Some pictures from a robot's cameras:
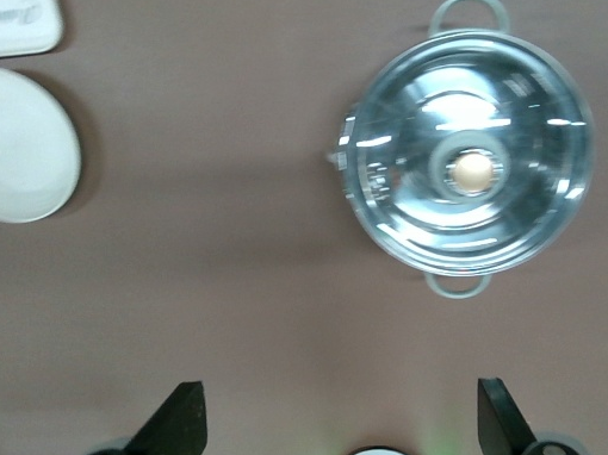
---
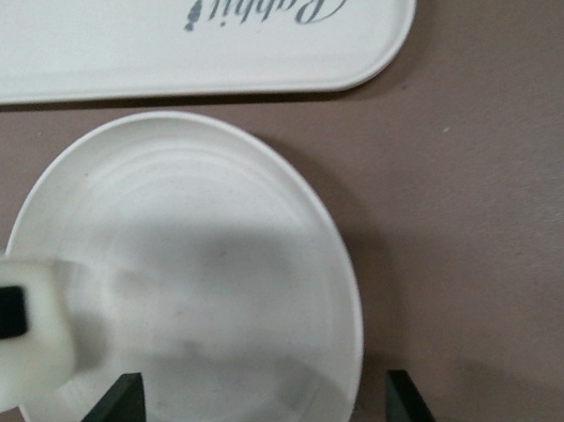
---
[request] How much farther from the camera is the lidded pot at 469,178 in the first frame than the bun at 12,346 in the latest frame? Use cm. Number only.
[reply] 20.0
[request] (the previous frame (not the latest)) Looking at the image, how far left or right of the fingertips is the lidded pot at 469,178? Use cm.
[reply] right: 9.6
